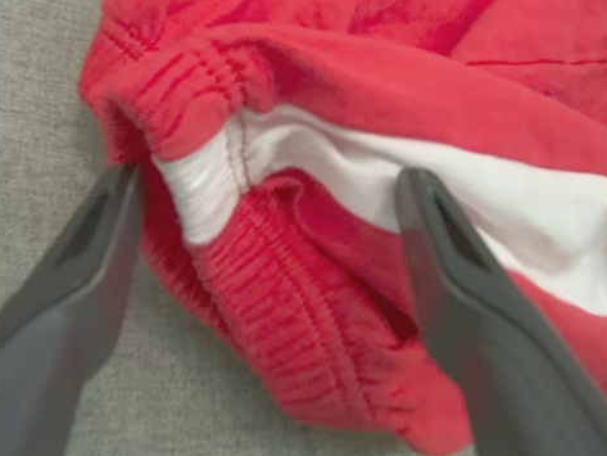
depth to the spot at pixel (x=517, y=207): 0.133 m.
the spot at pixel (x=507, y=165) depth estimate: 0.130 m.
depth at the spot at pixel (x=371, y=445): 0.148 m.
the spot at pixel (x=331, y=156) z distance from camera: 0.107 m.
